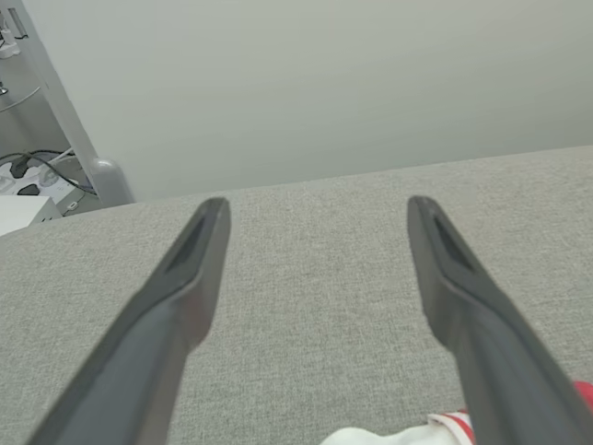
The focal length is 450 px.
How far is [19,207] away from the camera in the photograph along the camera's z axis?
69.3 centimetres

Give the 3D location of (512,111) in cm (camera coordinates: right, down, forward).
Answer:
(28.4, -14.7, 57.6)

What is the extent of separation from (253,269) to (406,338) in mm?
106

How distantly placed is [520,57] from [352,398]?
47.2 centimetres

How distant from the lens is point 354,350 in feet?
0.825

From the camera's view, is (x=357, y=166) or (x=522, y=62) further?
(x=357, y=166)

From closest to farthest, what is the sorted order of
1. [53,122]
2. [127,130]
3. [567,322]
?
[567,322] < [127,130] < [53,122]

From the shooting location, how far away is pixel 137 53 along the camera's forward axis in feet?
1.646

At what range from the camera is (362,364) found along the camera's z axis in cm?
24.6

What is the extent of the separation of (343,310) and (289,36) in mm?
345

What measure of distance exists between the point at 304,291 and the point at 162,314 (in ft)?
0.693

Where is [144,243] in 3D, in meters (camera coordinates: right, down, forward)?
(-0.113, 0.015, 0.337)

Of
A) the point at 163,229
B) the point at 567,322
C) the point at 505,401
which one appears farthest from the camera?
the point at 163,229

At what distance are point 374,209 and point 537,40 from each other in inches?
13.77

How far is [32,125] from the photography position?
3.906 feet

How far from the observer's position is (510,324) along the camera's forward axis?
0.233 ft

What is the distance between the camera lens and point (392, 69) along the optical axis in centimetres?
52.6

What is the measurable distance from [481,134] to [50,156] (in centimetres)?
92.5

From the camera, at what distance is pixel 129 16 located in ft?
1.538

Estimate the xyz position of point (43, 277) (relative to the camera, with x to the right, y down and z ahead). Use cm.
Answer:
(-18.2, 4.0, 32.7)

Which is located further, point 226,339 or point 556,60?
point 556,60

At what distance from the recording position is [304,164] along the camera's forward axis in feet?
2.065

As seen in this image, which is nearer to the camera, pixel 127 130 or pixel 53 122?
pixel 127 130
